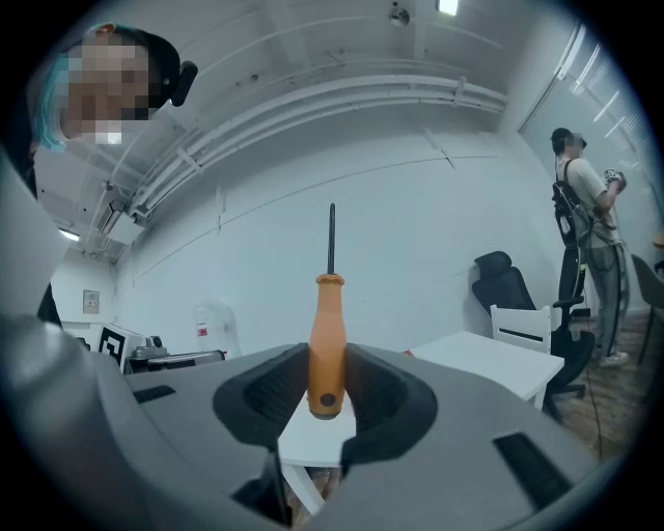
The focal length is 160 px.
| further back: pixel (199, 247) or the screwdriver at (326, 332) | Pixel (199, 247). |
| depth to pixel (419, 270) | 105.6 cm. |
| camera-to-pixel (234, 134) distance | 110.5 cm. |
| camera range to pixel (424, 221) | 111.7 cm. |
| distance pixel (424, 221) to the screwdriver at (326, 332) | 133.4 cm. |
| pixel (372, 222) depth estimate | 118.9 cm. |
